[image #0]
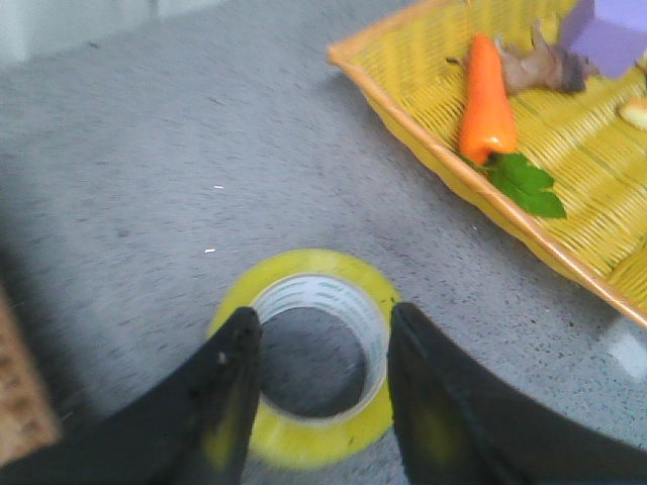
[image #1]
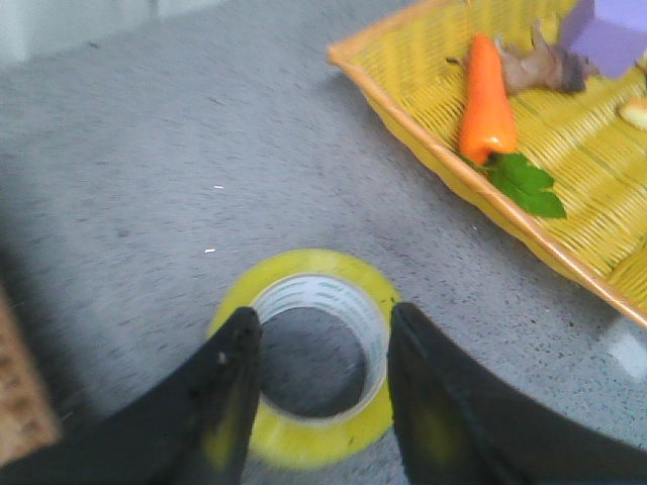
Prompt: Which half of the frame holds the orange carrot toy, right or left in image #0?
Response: right

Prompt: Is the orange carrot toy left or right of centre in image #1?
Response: right

